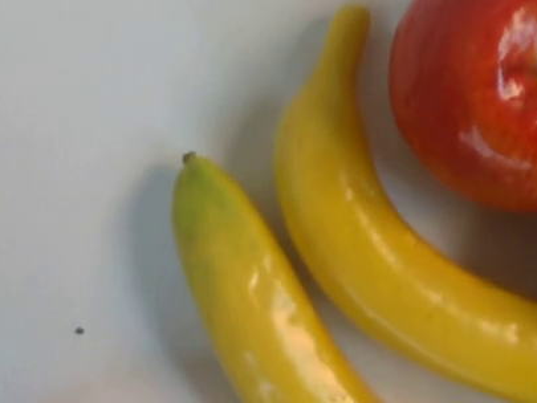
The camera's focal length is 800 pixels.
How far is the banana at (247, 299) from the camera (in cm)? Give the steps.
True size: about 3.3 cm
Opposite edges: (206, 326), (293, 271)
Apparent size = sqrt((293 - 206)^2 + (326 - 271)^2) = 103 px
Distance = focal length * true size / apparent size = 800 * 3.3 / 103 = 25.6 cm
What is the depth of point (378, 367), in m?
0.297
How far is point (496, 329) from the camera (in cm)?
25.0
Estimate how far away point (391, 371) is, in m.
0.297
